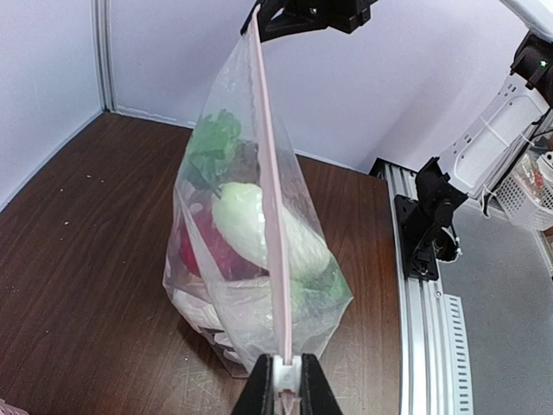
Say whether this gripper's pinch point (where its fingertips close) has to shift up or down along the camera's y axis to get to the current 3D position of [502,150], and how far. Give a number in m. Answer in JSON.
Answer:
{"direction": "up", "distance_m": 0.149}

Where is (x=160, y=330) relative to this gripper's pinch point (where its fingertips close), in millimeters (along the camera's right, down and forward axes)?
(-152, 87, 220)

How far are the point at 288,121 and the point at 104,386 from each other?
1.967 feet

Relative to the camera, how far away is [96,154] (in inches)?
19.44

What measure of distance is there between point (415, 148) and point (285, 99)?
323 millimetres

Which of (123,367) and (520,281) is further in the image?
(520,281)

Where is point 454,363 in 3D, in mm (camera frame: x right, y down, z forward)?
(258, 223, 348)

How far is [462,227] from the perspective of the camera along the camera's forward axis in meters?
0.567

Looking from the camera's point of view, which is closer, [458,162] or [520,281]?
[458,162]

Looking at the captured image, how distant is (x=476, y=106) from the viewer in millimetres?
522

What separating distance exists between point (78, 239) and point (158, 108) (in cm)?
41.3

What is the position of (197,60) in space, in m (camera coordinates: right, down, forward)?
(-0.188, -0.337, 0.552)

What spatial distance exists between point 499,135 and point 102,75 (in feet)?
2.705

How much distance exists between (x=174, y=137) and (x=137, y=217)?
231mm

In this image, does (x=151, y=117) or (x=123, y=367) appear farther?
(x=151, y=117)

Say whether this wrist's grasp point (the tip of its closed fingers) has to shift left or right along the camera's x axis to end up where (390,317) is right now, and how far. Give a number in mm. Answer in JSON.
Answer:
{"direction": "right", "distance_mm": 156}

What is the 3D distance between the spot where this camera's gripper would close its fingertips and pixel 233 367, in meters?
0.251

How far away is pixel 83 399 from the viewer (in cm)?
23.0

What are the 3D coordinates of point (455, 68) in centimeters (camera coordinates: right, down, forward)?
(35.7, -30.5, 47.8)

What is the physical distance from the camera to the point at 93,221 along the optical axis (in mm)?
392

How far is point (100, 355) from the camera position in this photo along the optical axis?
27.1 centimetres

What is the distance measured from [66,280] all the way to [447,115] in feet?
2.540

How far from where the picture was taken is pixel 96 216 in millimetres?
400

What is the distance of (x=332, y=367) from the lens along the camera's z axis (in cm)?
32.8

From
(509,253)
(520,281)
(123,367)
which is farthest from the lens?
(509,253)

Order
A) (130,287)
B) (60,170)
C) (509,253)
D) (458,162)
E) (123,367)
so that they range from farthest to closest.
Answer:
(509,253)
(60,170)
(458,162)
(130,287)
(123,367)

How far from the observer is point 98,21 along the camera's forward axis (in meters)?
0.465
